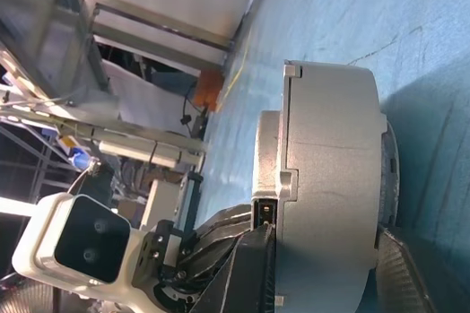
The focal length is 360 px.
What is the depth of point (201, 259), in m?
0.193
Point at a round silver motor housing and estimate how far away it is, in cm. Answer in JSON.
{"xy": [324, 150], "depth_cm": 9.3}
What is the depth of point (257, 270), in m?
0.074
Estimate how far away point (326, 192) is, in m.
0.091
